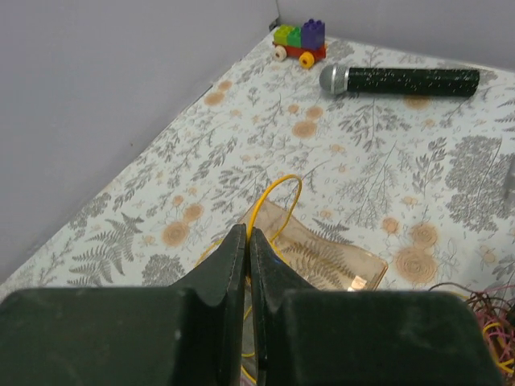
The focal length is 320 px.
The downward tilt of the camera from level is 54°.
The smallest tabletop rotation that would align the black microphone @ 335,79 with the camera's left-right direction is 13°.
